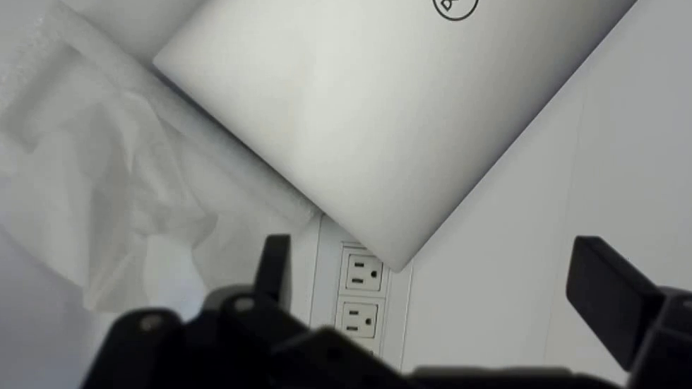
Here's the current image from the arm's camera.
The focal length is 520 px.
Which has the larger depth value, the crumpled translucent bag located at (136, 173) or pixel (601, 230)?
Pixel (601, 230)
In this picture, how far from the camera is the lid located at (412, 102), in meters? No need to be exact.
0.36 m
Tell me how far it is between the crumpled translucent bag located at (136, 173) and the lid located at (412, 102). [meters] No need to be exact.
0.19 m
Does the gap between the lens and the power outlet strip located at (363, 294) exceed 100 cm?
No
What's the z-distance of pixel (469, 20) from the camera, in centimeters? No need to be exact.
36 cm
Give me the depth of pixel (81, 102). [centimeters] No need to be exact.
35 cm
